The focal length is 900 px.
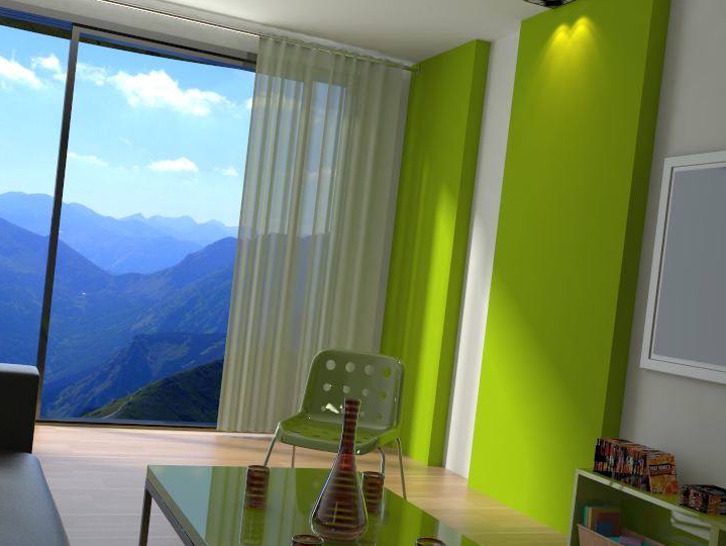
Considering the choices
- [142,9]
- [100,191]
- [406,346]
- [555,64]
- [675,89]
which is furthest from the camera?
[100,191]

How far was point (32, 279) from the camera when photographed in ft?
36.9

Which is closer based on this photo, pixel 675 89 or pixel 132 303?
pixel 675 89

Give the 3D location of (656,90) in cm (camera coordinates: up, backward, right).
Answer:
(83, -407, 133)

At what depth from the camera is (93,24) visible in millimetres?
5491

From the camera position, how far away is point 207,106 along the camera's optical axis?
38.8 feet

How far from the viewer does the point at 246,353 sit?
5.81 m

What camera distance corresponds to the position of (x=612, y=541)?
3.60 meters

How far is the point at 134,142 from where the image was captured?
1164 cm

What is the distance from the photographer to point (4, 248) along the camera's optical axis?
11.1m

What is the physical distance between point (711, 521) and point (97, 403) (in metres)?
9.66

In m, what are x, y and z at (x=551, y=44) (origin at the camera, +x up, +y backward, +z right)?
(1.20, -4.75, 1.00)

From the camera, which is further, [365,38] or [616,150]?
[365,38]

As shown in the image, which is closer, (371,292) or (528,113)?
(528,113)

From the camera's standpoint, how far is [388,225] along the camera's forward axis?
20.7 ft

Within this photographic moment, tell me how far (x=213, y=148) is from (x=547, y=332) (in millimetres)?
8111

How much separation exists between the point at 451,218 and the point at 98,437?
2.49 m

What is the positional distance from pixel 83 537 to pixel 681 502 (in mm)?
2283

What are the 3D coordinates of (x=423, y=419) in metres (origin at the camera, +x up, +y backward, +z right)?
(-0.92, -5.60, 0.38)

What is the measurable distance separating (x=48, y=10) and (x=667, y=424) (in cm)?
417

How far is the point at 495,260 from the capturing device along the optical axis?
5031 millimetres

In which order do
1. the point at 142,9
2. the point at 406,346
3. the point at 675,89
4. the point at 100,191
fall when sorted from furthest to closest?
the point at 100,191 > the point at 406,346 > the point at 142,9 > the point at 675,89

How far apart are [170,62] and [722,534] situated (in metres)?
10.1
